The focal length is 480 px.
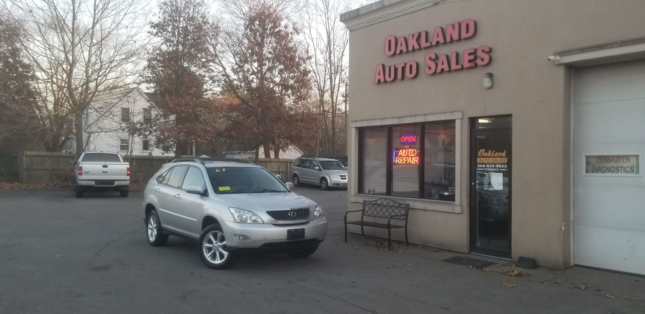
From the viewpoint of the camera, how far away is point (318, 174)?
26.0 m

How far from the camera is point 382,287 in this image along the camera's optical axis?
678 centimetres

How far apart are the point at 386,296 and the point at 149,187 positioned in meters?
5.83

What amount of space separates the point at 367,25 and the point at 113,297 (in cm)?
792

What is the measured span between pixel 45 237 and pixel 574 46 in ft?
34.9

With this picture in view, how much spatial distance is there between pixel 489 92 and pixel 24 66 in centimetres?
2154

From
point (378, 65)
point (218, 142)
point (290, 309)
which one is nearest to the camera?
point (290, 309)

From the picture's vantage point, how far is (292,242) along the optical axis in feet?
24.6

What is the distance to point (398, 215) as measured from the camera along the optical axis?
1006 cm

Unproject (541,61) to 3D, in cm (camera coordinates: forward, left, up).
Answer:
(795, -360, 156)

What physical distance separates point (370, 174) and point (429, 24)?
3578mm

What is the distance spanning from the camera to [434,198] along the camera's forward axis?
9.79 m

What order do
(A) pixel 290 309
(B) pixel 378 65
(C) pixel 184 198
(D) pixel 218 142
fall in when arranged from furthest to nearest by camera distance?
(D) pixel 218 142
(B) pixel 378 65
(C) pixel 184 198
(A) pixel 290 309

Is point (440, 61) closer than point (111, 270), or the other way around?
point (111, 270)

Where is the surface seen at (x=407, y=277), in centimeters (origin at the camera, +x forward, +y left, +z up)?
(742, -130, -184)

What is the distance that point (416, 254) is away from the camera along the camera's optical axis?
30.0ft

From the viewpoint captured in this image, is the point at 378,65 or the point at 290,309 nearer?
the point at 290,309

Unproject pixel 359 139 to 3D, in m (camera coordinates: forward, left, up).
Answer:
(11.41, -0.88, 0.42)

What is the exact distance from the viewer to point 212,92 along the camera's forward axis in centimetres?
2916

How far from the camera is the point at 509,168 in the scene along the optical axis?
8.45 metres

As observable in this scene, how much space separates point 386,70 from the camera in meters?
10.6

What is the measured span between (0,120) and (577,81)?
2582 centimetres

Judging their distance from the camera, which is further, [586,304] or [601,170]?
[601,170]
